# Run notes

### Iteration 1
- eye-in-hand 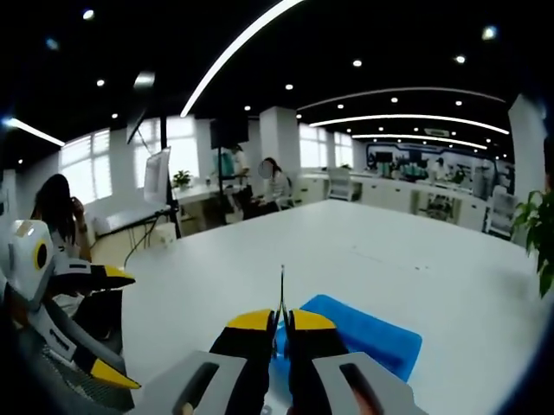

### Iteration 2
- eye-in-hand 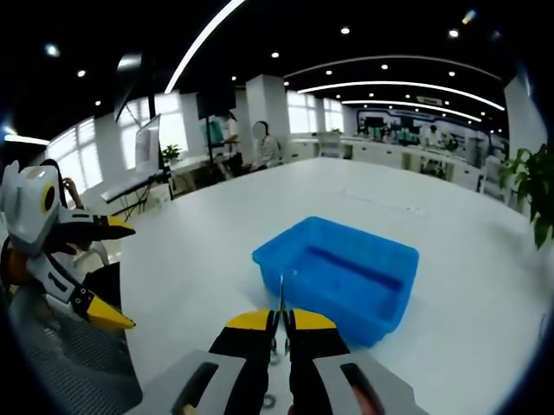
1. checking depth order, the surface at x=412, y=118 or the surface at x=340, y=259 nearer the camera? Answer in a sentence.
Depth-wise, of the surface at x=412, y=118 and the surface at x=340, y=259, the nearer is the surface at x=340, y=259.
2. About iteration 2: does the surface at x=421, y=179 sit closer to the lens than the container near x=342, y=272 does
No
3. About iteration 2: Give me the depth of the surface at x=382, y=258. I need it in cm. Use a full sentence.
The distance between the camera and the surface at x=382, y=258 comes out to 20.4 cm.
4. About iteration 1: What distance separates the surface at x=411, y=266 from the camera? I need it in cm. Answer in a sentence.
The image puts the surface at x=411, y=266 at a depth of 35.9 cm.
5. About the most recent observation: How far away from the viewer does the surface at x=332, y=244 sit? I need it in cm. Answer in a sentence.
Measured from the camera, the surface at x=332, y=244 is 25.5 cm away.
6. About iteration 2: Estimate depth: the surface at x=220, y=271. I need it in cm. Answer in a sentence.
Along the camera's viewing axis, the surface at x=220, y=271 is 25.8 cm out.
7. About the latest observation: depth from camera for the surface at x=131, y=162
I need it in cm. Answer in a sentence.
From where the picture was taken, the surface at x=131, y=162 is about 290.5 cm away.
